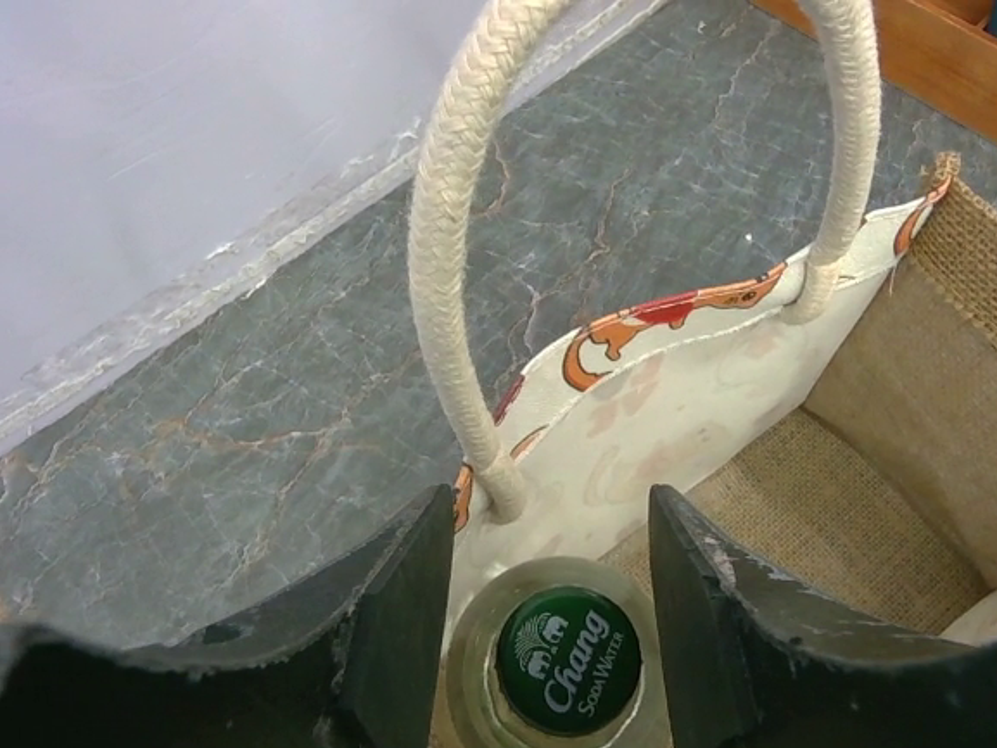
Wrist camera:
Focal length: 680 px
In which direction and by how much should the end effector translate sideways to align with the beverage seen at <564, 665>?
Right 0.3 cm
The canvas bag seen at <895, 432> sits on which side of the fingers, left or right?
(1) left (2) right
2
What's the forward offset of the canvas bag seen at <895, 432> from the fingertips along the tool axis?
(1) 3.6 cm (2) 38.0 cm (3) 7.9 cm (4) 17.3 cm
3
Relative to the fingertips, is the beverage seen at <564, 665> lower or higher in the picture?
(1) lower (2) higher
1
